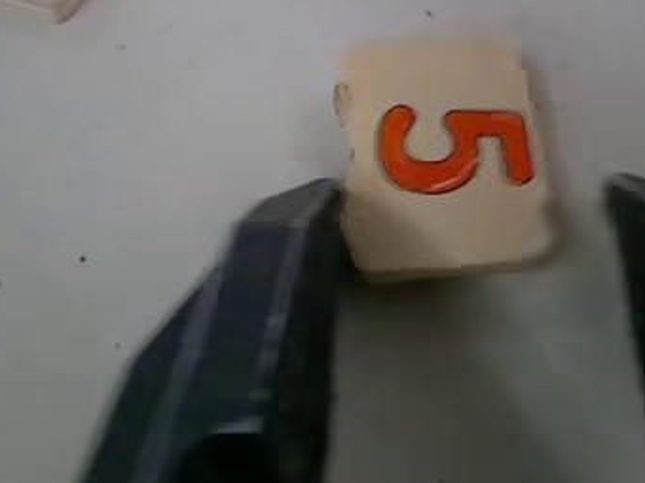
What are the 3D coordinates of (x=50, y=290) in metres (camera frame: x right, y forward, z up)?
(-0.036, 0.104, -0.006)

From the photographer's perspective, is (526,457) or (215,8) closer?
(526,457)

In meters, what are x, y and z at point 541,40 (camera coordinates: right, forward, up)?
(0.033, 0.108, 0.031)

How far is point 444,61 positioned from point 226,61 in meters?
0.034

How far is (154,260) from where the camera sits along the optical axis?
10.4 cm

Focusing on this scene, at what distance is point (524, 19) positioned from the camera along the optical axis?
11.0 cm

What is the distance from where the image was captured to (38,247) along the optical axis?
107mm

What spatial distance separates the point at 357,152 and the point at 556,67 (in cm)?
3.4

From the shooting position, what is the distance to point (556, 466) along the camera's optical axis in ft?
0.286

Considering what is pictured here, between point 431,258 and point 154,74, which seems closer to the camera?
point 431,258

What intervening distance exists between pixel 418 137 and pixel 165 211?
3.7 cm

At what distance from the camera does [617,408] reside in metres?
0.088

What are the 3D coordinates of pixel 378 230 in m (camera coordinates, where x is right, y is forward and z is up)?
(0.007, 0.096, 0.002)

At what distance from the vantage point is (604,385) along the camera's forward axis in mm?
89

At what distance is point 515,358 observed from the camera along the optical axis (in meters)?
0.092

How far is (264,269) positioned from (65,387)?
0.135ft

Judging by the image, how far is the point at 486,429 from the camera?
9.0cm

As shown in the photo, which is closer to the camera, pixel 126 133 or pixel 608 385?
pixel 608 385

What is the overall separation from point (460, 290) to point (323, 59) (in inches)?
1.63

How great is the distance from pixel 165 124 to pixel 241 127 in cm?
1.1

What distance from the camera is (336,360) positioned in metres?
0.095
